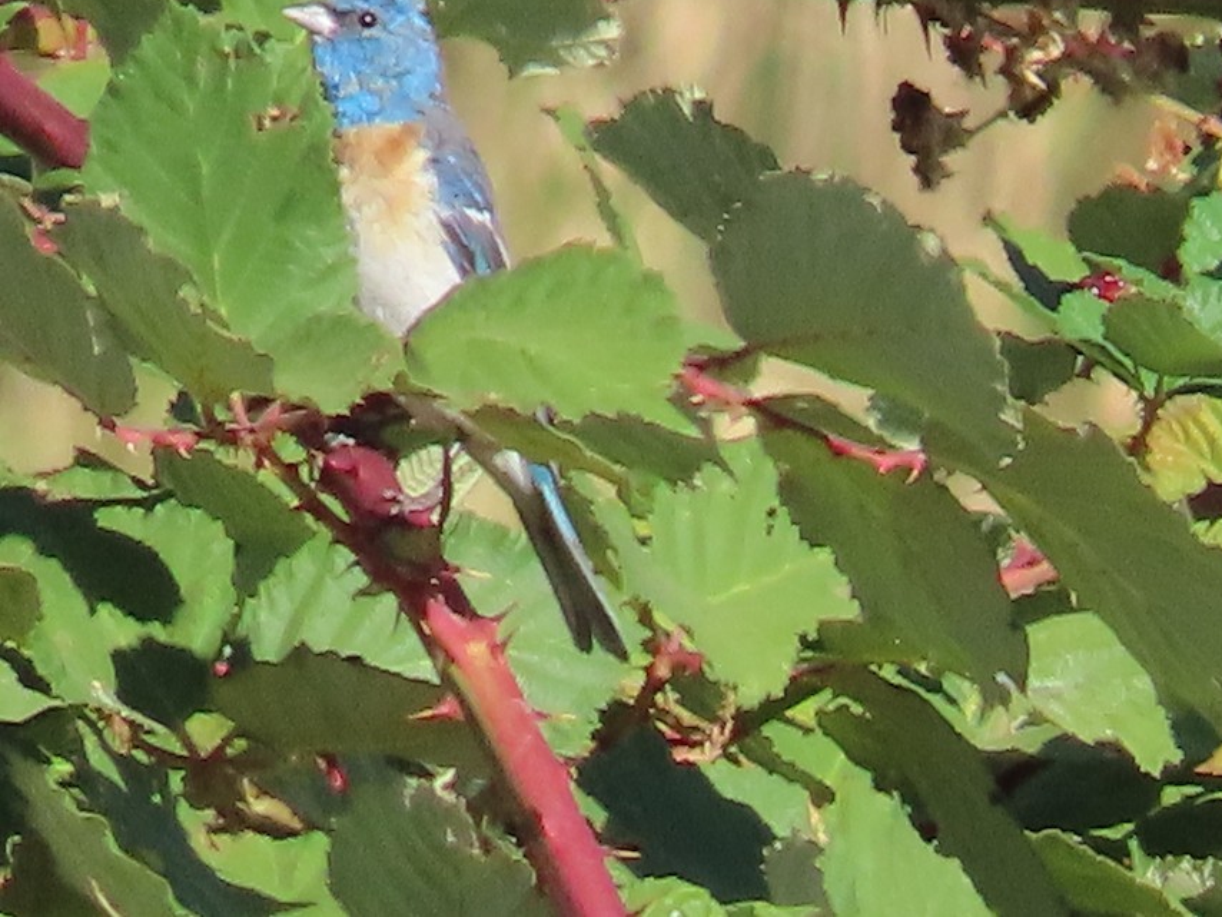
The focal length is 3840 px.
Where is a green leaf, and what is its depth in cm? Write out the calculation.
Pixel: (241, 198)
Endpoints: (148, 36), (354, 394)
Size in pixels = √((354 − 148)² + (394 − 36)²) = 413 px
True size ≈ 6.9 cm
Depth = focal length × true size ÷ size in pixels = 3840 × 6.9 ÷ 413 = 64.2 cm
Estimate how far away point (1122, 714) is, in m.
0.771
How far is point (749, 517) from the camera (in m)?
0.761
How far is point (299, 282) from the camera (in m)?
0.642
